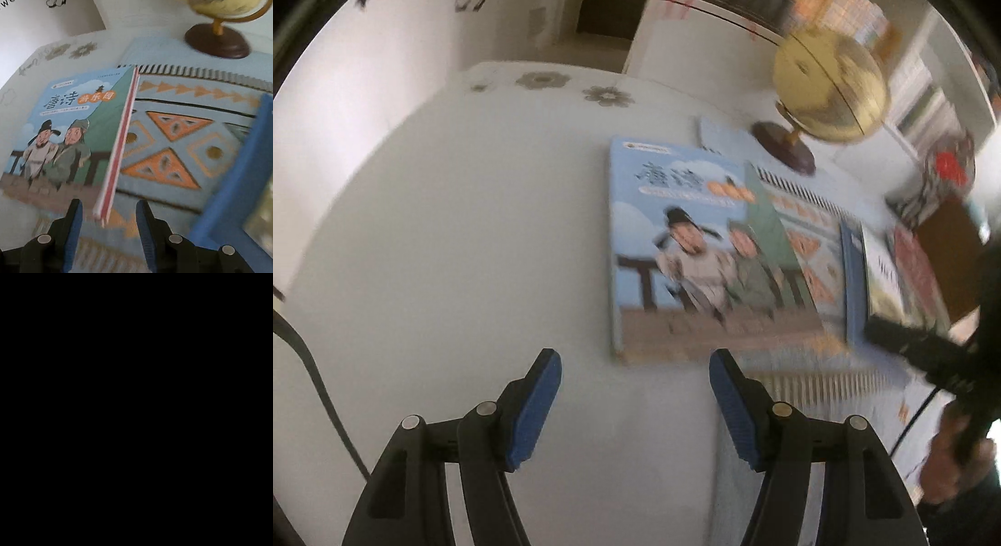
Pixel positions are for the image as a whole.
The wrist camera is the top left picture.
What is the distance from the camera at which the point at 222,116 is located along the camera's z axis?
206mm

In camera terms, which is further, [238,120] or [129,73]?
[129,73]

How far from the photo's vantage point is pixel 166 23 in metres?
0.397

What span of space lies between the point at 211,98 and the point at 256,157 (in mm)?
100

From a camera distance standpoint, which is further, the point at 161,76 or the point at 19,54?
the point at 19,54

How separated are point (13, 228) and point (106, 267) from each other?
5.56 inches

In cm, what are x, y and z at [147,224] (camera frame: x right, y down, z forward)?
(0.7, 4.6, 8.7)

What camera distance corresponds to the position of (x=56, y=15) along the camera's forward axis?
1.452 m

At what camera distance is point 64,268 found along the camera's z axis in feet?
0.183

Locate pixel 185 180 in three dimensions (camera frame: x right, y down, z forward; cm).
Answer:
(5.0, 4.3, 17.2)

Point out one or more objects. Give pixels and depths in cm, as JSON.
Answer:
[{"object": "picture book", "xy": [59, 139], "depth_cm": 20.7}, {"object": "patterned blue mat", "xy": [175, 139], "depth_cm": 20.1}, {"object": "blue book", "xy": [242, 168], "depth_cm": 16.0}]

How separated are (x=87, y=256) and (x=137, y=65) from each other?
0.971 feet

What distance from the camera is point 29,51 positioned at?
50.00 inches

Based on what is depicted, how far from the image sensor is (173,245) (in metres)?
0.070

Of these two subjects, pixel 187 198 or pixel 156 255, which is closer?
pixel 156 255

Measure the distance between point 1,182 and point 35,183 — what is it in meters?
0.072

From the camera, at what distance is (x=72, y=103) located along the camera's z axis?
24.2cm

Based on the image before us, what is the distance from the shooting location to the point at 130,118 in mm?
229
